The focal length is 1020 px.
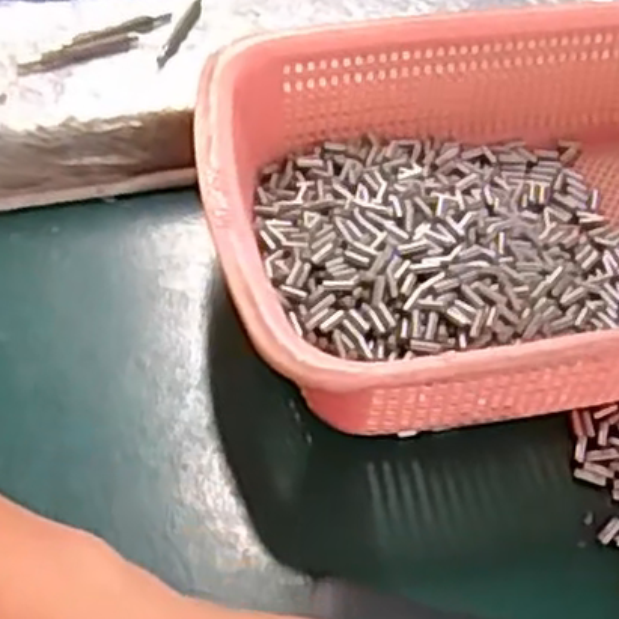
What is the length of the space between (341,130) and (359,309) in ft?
0.428

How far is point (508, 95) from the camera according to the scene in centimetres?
53.4

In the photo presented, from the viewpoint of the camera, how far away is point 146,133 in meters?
0.503

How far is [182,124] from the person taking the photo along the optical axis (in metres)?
0.506

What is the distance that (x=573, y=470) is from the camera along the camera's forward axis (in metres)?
0.416

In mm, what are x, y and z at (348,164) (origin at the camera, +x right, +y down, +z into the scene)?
(20, -71, 506)

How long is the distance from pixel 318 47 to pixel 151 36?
3.81 inches

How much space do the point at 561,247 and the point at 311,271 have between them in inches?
4.90

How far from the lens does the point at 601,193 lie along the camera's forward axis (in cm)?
52.3

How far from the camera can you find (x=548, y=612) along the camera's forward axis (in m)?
0.375

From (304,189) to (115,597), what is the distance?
0.260m

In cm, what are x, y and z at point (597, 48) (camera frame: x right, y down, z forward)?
(15.0, -13.5, 52.7)

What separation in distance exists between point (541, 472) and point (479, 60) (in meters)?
0.218

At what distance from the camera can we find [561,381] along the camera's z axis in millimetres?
400

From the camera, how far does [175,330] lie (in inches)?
18.08

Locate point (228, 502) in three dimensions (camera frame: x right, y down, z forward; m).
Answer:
(-0.032, 0.077, 0.404)

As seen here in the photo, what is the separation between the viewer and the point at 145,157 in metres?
0.511

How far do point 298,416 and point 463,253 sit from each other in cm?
10.1
